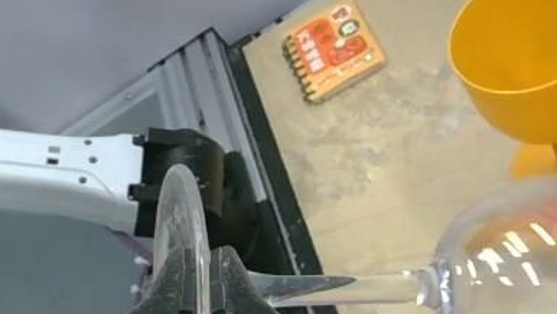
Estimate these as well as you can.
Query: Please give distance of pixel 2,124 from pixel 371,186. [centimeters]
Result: 49.8 centimeters
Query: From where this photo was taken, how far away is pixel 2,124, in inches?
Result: 30.8 inches
